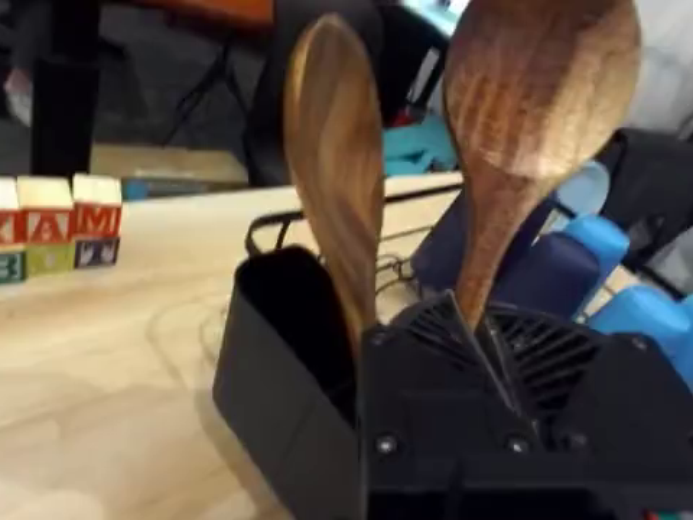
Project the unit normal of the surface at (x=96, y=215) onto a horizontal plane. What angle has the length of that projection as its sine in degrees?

86

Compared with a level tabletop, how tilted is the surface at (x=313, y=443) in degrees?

87

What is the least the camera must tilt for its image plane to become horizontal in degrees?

56

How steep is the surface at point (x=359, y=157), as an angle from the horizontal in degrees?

57

